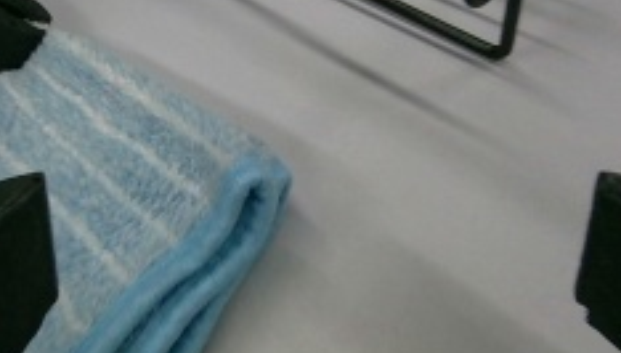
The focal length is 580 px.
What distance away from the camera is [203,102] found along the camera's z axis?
0.614 ft

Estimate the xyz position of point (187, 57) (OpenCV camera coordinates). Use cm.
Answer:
(-4.4, -4.2, 19.9)

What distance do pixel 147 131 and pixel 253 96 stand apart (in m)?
0.04

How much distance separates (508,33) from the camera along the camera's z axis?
0.17 meters

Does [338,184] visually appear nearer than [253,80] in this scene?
Yes

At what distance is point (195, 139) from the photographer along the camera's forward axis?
0.531ft

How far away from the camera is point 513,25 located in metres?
0.16

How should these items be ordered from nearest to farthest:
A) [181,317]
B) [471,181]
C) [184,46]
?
[181,317]
[471,181]
[184,46]

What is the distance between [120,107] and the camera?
174mm

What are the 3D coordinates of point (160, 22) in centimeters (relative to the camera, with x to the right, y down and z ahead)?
(-5.7, -5.8, 21.2)

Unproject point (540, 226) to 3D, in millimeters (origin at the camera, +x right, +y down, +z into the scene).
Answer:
(57, 12, 150)

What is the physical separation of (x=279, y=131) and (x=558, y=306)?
88 millimetres

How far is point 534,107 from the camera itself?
0.17 metres

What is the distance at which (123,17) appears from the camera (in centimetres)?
21.6

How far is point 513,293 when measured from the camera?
142 millimetres

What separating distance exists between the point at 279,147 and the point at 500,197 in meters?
0.06

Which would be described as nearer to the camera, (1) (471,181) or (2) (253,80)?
(1) (471,181)

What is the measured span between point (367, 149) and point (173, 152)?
0.06 m

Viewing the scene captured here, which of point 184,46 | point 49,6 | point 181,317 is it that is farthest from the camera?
point 49,6

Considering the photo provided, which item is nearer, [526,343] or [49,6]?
[526,343]

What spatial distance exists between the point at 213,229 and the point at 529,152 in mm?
87

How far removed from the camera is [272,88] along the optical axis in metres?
0.19
